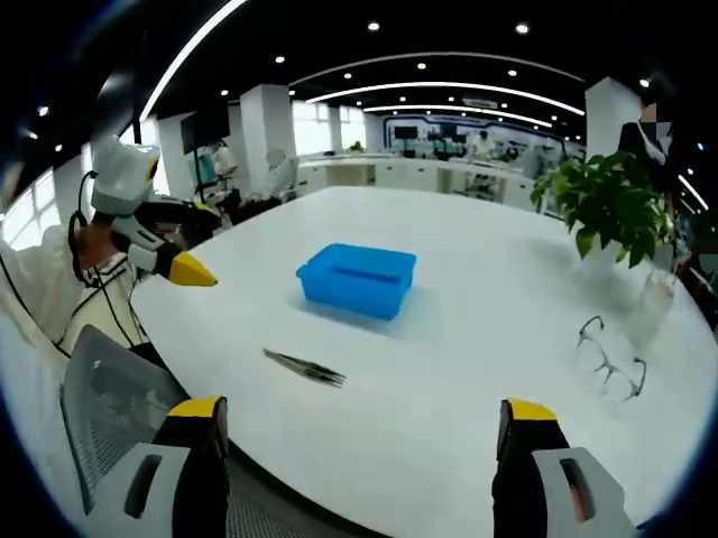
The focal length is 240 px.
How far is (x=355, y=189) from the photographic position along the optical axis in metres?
1.11

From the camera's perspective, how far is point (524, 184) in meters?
1.91

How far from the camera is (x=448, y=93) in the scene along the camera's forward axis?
3.87 metres

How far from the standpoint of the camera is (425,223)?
660mm

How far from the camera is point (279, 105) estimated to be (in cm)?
318.9

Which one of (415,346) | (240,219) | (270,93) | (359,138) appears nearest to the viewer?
(415,346)

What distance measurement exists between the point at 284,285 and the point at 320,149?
606.4cm

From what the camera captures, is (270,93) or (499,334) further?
(270,93)

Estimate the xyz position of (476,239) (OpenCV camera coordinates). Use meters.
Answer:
(0.299, -0.126, 0.561)

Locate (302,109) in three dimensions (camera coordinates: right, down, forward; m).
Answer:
(-1.432, -4.305, 4.410)

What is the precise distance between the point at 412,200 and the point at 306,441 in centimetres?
90.6

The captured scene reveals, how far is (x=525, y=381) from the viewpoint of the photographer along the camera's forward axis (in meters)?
0.22

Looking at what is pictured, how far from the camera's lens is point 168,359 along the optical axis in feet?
0.89

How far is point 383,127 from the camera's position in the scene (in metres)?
5.43

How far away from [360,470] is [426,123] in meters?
6.67

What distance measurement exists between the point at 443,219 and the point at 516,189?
207.6 centimetres

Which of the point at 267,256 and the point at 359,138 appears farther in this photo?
the point at 359,138

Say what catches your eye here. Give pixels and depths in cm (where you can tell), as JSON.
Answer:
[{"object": "blue container", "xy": [356, 278]}, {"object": "tabletop", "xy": [471, 335], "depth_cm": 29.8}]
